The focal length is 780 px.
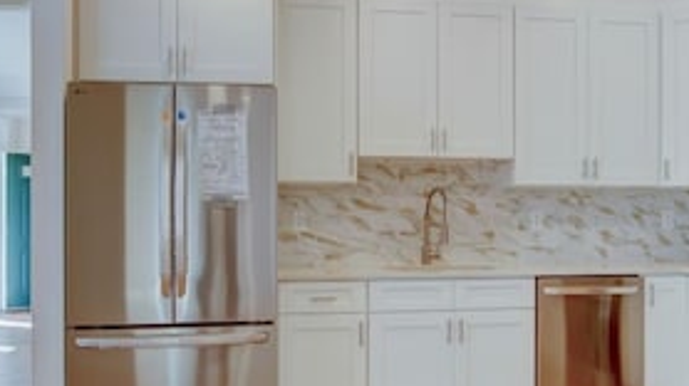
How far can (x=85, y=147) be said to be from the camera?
341 centimetres

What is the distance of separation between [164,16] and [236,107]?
570 millimetres

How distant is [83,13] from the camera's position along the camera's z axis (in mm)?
3591

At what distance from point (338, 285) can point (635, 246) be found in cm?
202

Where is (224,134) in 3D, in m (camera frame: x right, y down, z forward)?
(-0.53, -0.25, 3.48)

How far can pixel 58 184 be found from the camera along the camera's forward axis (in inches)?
137

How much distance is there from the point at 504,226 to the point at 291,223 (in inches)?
50.3

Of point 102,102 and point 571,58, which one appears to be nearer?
point 102,102

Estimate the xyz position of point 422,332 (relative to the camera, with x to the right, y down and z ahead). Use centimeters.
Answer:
(40, 72, 399)

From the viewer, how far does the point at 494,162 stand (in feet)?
14.9

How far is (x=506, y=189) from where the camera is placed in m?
4.62

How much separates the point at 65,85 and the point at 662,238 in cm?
352

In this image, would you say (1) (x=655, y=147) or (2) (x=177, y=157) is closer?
(2) (x=177, y=157)

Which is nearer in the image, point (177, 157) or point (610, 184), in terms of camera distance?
point (177, 157)

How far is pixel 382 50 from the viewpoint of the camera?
166 inches

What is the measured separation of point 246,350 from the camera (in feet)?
11.5

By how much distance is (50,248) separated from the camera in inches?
136

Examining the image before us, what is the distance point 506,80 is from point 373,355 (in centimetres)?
169

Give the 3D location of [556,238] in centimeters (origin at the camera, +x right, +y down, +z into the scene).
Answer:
(129, 28, 471)

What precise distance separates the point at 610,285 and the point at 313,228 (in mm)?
1667

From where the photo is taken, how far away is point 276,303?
356 centimetres
